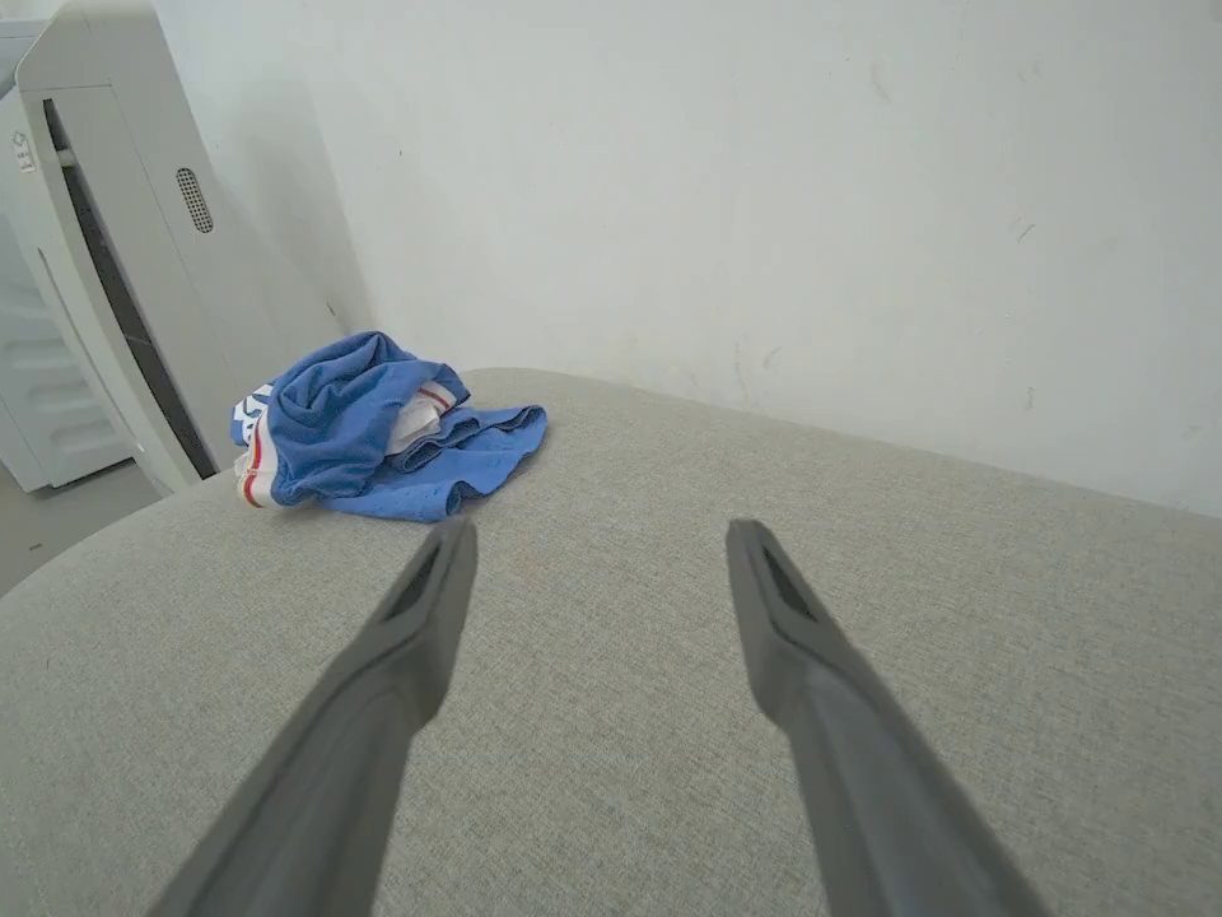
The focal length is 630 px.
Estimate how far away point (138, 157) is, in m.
0.80
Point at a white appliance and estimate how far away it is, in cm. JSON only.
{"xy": [186, 313], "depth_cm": 89.6}
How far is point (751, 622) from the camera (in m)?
0.09
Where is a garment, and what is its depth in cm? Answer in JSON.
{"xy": [362, 434], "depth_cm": 40.7}
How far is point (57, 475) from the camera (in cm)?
137.8
